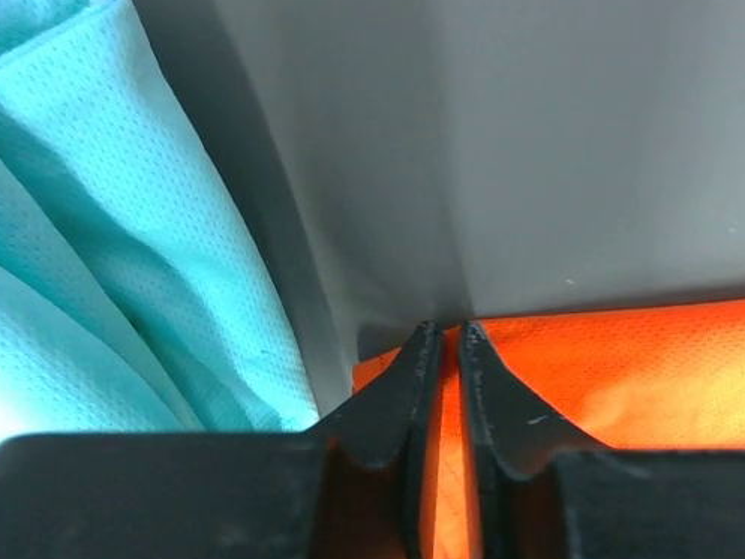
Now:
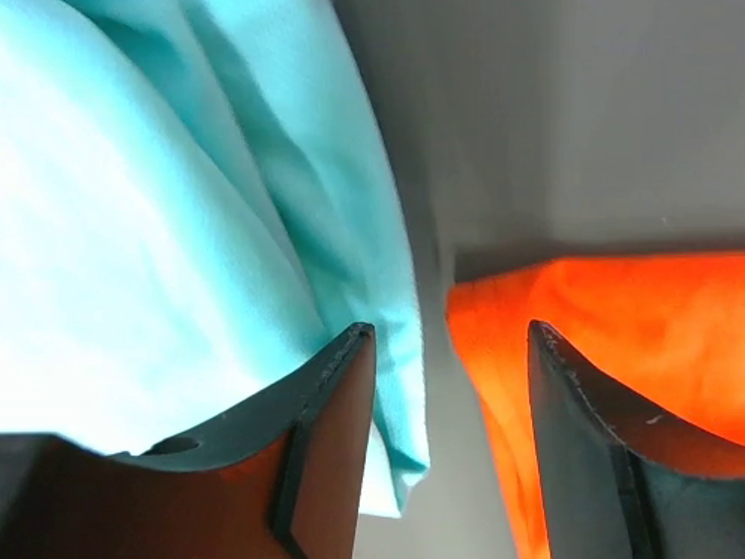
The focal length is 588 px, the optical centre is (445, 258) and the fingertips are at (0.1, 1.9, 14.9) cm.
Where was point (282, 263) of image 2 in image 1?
[130, 376]
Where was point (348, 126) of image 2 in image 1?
[201, 214]
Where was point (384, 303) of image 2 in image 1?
[271, 394]
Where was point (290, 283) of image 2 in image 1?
[143, 397]
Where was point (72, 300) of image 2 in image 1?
out of view
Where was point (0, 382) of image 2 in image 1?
out of view
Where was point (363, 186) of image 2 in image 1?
[229, 276]
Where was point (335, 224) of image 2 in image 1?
[199, 318]
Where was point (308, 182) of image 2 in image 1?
[159, 277]
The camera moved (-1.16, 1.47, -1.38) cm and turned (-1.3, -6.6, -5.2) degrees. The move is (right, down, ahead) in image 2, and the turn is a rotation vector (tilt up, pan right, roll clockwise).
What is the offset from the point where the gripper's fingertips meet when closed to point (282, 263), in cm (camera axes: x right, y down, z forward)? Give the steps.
Match in image 1: (130, 376)
Lens distortion: small
With the camera's turn undone = (130, 376) rotated by (1.3, 6.6, 5.2) degrees = (205, 332)
Parallax in x = 205 − 282 = -77 px
Pixels from centre = 205 − 445 = -240 px
Depth = (focal length × move right − pixels from centre × move ahead) ÷ parallax = (588 × (-1.16) − (-240) × (-1.38)) ÷ (-77) = (-682.08 − 331.2) ÷ (-77) = -1013.28 ÷ (-77) = 13.2 cm
Right of the camera = (x − centre x) × depth ÷ focal length = (282 − 445) × 13.2 ÷ 588 = -3.7 cm
Down from the camera = (y − centre y) × depth ÷ focal length = (263 − 258) × 13.2 ÷ 588 = 0.1 cm
From the fingertips = (right, down, depth) − fingertips = (-3.7, 0.1, 13.2) − (0.1, 1.9, 14.9) = (-3.8, -1.8, -1.7) cm
Is that point where the fingertips would close? no
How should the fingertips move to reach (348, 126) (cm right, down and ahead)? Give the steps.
Match in image 1: (201, 214)
Lens distortion: small
With the camera's turn undone = (201, 214) rotated by (1.3, 6.6, 5.2) degrees = (282, 184)
Parallax in x = 282 − 348 = -66 px
Pixels from centre = 282 − 445 = -163 px
Depth = (focal length × move right − pixels from centre × move ahead) ÷ parallax = (588 × (-1.16) − (-163) × (-1.38)) ÷ (-66) = (-682.08 − 224.94) ÷ (-66) = -907.02 ÷ (-66) = 13.7 cm
Right of the camera = (x − centre x) × depth ÷ focal length = (348 − 445) × 13.7 ÷ 588 = -2.3 cm
Down from the camera = (y − centre y) × depth ÷ focal length = (126 − 258) × 13.7 ÷ 588 = -3.1 cm
From the fingertips = (right, down, depth) − fingertips = (-2.3, -3.1, 13.7) − (0.1, 1.9, 14.9) = (-2.4, -5.0, -1.2) cm
Is that point where the fingertips would close? no
